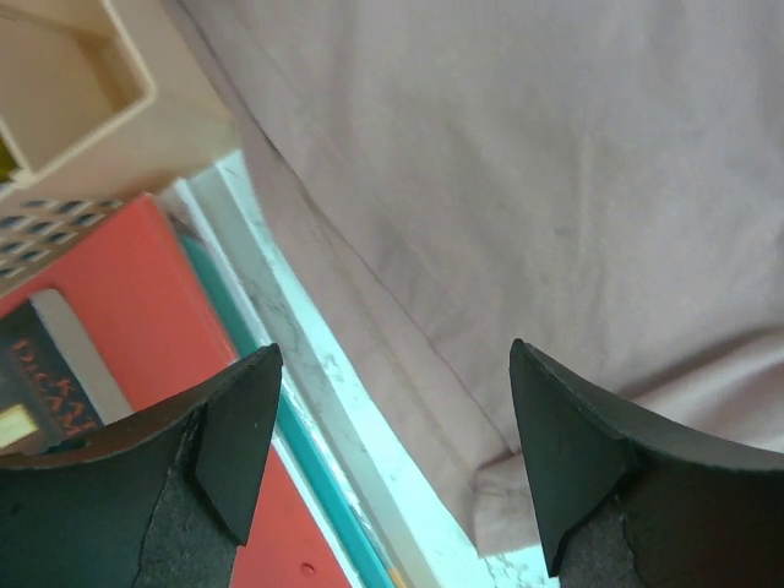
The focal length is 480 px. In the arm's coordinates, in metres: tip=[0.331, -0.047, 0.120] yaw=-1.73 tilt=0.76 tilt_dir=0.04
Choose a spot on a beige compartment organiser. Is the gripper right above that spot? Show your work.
Beige compartment organiser: pixel (99, 152)
Going straight down, the gripper lands at: (434, 302)
Gap right in the picture ≈ -0.120 m
Gap up in the picture ≈ 0.069 m
Picture right, in the arm's axes = (cos(yaw), sin(yaw)) = (cos(-1.73), sin(-1.73)) = (-0.159, -0.987)
Picture up, in the arm's axes = (-sin(yaw), cos(yaw)) = (0.987, -0.159)
Move = gap right × picture right + gap up × picture up = -0.120 × (-0.159, -0.987) + 0.069 × (0.987, -0.159) = (0.087, 0.107) m
Target = tip + move = (0.331, -0.047) + (0.087, 0.107) = (0.418, 0.060) m
Distance to move = √(0.087² + 0.107²) = 0.138 m
Lined up (within 0.02 m)? 0.138 ≥ 0.02, so no
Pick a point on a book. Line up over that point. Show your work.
Book: pixel (61, 392)
Going straight down, the gripper lands at: (434, 302)
Gap right in the picture ≈ -0.190 m
Gap up in the picture ≈ -0.045 m
Picture right, in the arm's axes = (cos(yaw), sin(yaw)) = (cos(-1.73), sin(-1.73)) = (-0.159, -0.987)
Picture up, in the arm's axes = (-sin(yaw), cos(yaw)) = (0.987, -0.159)
Move = gap right × picture right + gap up × picture up = -0.190 × (-0.159, -0.987) + (-0.045) × (0.987, -0.159) = (-0.014, 0.195) m
Target = tip + move = (0.331, -0.047) + (-0.014, 0.195) = (0.317, 0.148) m
Distance to move = √((-0.014)² + 0.195²) = 0.196 m
Lined up to begin with (within 0.02 m)? 0.196 ≥ 0.02, so no
